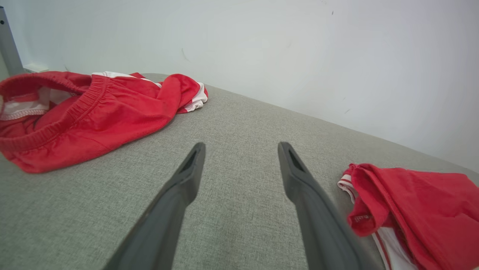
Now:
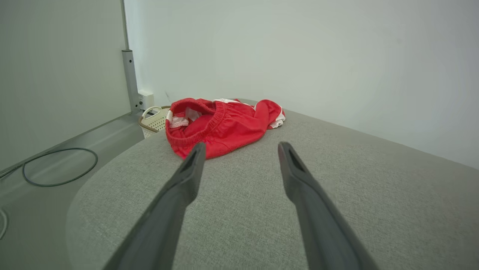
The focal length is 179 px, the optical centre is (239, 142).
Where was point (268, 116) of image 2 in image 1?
[180, 96]
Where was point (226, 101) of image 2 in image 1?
[112, 75]
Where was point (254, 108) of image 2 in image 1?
[161, 85]
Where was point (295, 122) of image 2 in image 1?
[220, 102]
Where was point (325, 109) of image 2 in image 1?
[260, 88]
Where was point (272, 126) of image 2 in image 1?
[187, 109]
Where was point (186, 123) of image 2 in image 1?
[40, 110]
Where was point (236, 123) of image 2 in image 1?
[121, 108]
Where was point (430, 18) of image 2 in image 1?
out of view
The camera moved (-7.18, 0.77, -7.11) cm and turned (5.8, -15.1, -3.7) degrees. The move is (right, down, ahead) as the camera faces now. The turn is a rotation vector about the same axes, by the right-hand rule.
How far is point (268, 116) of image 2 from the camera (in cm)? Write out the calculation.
Same point in image 1: (180, 96)
Lens distortion: small
Corrected for the turn = (180, 96) rotated by (-5.8, 15.1, 3.7) degrees = (232, 115)
Shift in x = 232 - 268 = -36 px
Pixels from centre = 232 - 239 = -7 px
Depth = (focal length * move right - pixels from centre * move ahead) / shift = (179 * (-7.18) - (-7) * (-7.11)) / (-36) = (-1285.22 - 49.77) / (-36) = -1334.99 / (-36) = 37.1 cm
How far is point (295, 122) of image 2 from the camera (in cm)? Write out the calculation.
Same point in image 1: (220, 102)
Lens distortion: small
Corrected for the turn = (220, 102) rotated by (-5.8, 15.1, 3.7) degrees = (269, 121)
Shift in x = 269 - 295 = -26 px
Pixels from centre = 269 - 239 = 30 px
Depth = (focal length * move right - pixels from centre * move ahead) / shift = (179 * (-7.18) - 30 * (-7.11)) / (-26) = (-1285.22 - (-213.3)) / (-26) = -1071.92 / (-26) = 41.2 cm
